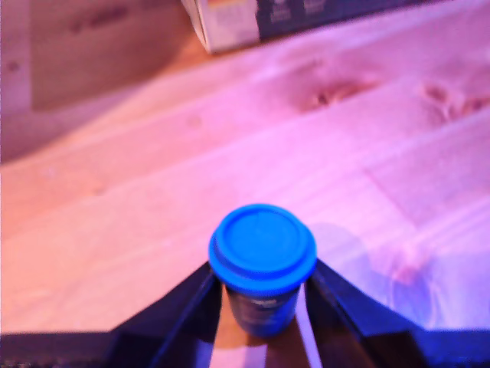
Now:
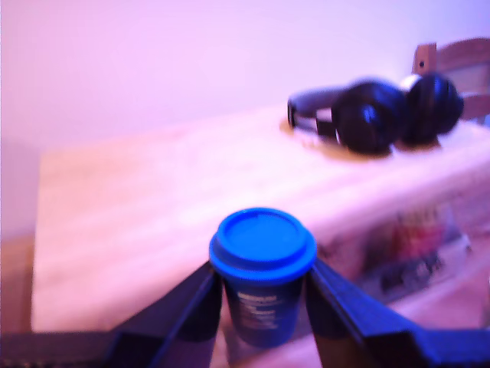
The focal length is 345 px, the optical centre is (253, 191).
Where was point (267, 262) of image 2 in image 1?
moved
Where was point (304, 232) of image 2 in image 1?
moved
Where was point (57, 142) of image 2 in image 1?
out of view
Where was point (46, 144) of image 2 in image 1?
out of view
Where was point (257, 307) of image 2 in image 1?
moved
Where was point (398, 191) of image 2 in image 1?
out of view
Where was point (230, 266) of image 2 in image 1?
moved
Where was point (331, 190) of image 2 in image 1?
out of view
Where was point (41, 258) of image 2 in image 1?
out of view
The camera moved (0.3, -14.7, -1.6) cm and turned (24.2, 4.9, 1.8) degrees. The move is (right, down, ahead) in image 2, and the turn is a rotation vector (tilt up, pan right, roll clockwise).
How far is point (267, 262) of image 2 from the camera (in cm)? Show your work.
Same point in image 1: it moved, so can't triangulate
Estimated depth ≈ 10.1 cm
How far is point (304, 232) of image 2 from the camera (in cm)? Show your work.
Same point in image 1: it moved, so can't triangulate
Estimated depth ≈ 11.2 cm
